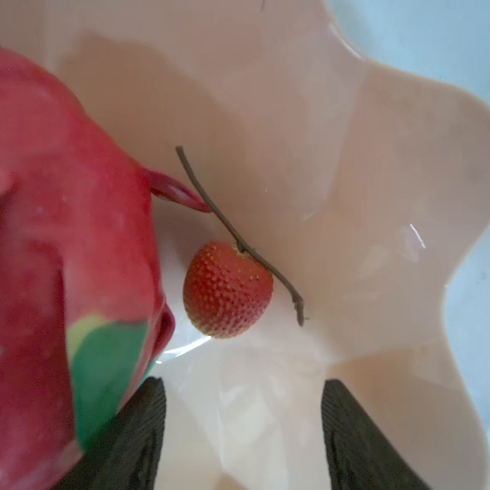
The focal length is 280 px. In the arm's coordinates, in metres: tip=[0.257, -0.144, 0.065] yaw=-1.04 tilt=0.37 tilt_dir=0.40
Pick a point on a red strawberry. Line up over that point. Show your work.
Red strawberry: at (227, 284)
Where the gripper would land: (239, 330)
Gap right in the image ~ -0.005 m
Gap up in the image ~ 0.031 m
Image right, in the arm's axes = (cos(yaw), sin(yaw)) = (cos(-1.04), sin(-1.04)) = (0.506, -0.862)
Image up, in the arm's axes = (-sin(yaw), cos(yaw)) = (0.862, 0.506)
Move = gap right * image right + gap up * image up = -0.005 * (0.506, -0.862) + 0.031 * (0.862, 0.506) = (0.024, 0.020) m
Target = tip + move = (0.257, -0.144) + (0.024, 0.020) = (0.281, -0.124) m
Length of the move = sqrt(0.024**2 + 0.020**2) = 0.031 m
Lined up before moving (within 0.02 m)? 0.031 >= 0.02, so no
